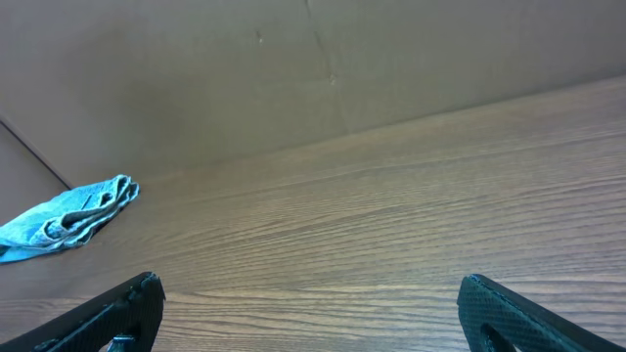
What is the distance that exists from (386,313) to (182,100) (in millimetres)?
582

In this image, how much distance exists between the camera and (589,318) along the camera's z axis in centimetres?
22.4

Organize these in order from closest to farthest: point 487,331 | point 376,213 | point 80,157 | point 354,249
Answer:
point 487,331 → point 354,249 → point 376,213 → point 80,157

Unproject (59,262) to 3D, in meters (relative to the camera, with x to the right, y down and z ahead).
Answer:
(-0.456, 0.160, 0.570)

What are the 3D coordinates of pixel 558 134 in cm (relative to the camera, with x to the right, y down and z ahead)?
(32.7, -5.3, 41.3)

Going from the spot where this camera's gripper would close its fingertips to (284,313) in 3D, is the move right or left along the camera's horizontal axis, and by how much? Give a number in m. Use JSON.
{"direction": "left", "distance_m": 0.026}

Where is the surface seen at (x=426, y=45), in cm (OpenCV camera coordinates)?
(19.2, -21.2, 51.8)

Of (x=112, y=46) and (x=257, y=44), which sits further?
(x=112, y=46)

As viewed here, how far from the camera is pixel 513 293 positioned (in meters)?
0.076

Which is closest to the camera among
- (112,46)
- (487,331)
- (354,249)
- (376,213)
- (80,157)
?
(487,331)

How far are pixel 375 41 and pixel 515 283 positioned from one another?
0.416 metres

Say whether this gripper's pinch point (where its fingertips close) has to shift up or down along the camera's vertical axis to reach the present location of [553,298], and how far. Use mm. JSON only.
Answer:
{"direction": "down", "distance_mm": 61}

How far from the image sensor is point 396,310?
278 millimetres

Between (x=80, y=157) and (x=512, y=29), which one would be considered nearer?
(x=512, y=29)

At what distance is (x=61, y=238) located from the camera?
1.925 feet

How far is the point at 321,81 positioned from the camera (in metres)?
0.587

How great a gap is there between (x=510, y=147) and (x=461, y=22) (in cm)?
21.3

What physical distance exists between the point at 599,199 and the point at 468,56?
1.000 ft

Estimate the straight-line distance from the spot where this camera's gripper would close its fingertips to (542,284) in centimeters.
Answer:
25.3

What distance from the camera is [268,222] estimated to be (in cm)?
46.1

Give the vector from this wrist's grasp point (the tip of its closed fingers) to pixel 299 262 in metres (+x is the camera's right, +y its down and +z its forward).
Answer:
(-0.012, 0.068, 0.275)

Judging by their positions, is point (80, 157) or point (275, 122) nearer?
point (275, 122)

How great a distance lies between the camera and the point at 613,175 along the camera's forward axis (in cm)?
32.6

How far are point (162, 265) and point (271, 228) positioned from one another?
16.8 cm

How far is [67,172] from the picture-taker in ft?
2.878

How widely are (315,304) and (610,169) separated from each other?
0.342 metres

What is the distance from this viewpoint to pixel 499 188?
0.365 metres
